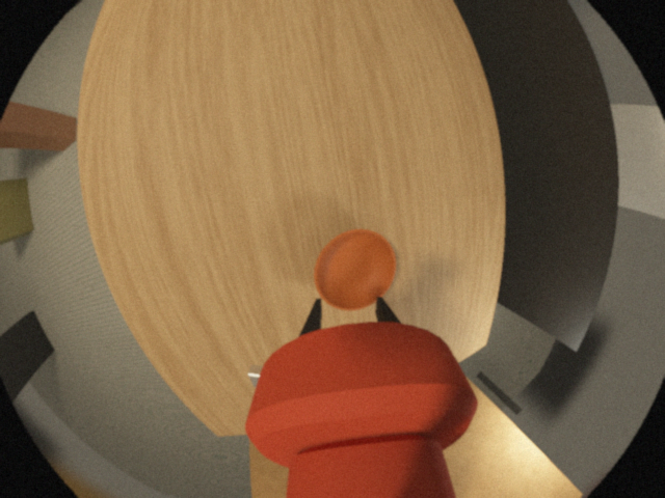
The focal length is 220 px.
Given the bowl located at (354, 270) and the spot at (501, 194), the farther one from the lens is the spot at (501, 194).
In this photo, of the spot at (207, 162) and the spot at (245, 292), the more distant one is the spot at (245, 292).
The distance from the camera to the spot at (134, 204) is 18.5 cm.
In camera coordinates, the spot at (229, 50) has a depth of 16.4 cm.
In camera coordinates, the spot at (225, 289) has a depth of 24.1 cm.
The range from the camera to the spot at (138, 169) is 17.6 cm.
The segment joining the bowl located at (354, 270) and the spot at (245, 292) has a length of 13.6 cm.
